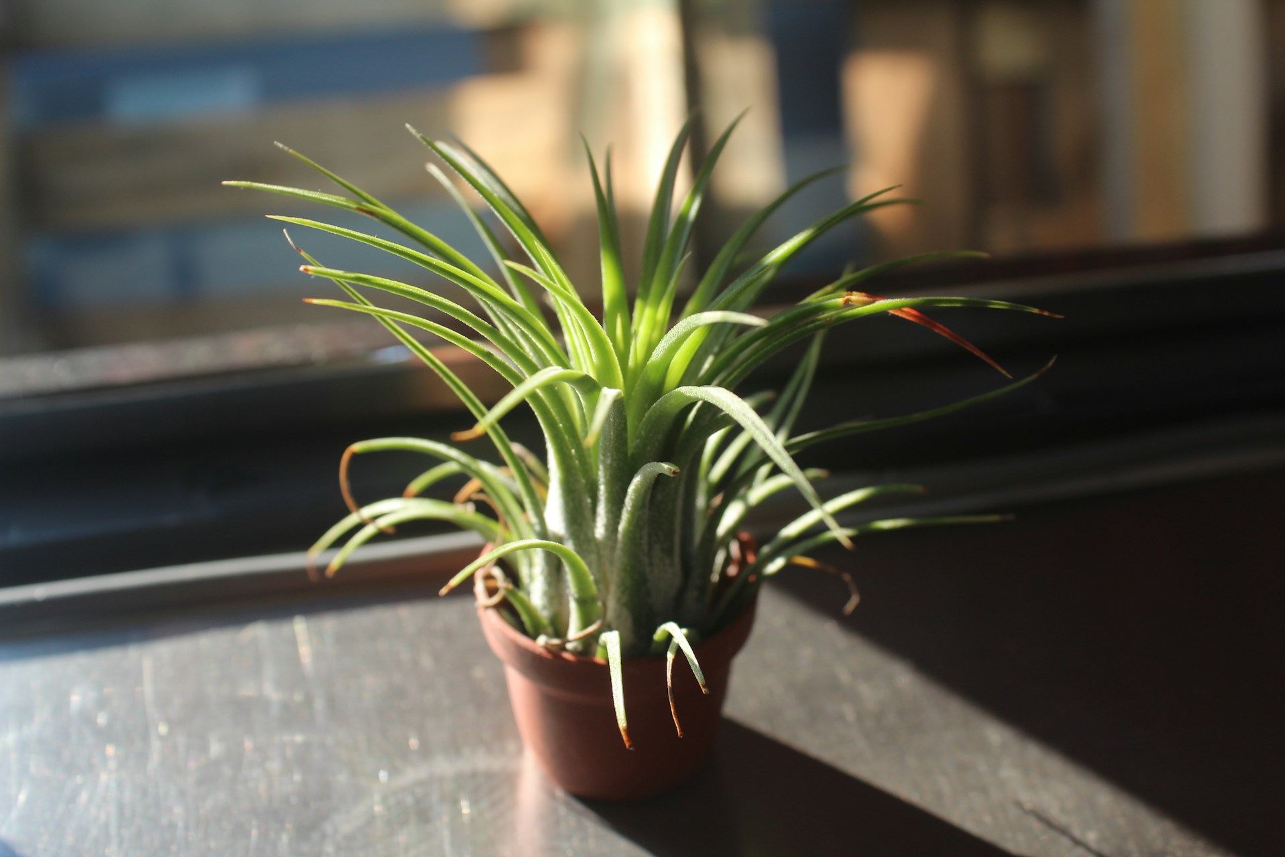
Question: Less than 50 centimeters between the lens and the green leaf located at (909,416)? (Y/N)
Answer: Y

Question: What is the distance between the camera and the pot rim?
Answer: From where the picture was taken, the pot rim is about 28.0 centimeters away.

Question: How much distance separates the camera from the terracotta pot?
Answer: The depth at the terracotta pot is 28.9 centimeters.

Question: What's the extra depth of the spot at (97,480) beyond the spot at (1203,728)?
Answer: The difference in camera distance, the spot at (97,480) minus the spot at (1203,728), is 8.2 centimeters.

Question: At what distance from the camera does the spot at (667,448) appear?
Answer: The z-distance from the camera to the spot at (667,448) is 27.7 centimeters.

